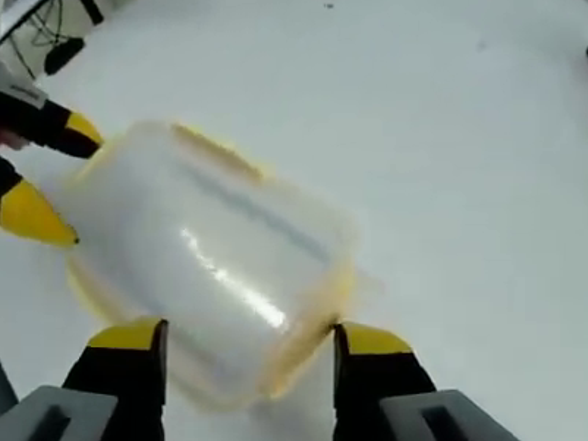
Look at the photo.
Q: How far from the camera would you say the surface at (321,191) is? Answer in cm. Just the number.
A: 22.5
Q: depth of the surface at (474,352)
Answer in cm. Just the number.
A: 16.2
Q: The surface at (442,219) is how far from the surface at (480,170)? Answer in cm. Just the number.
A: 5.8
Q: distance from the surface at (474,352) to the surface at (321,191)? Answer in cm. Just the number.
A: 15.8
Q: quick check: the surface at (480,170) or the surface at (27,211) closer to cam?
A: surface at (27,211)
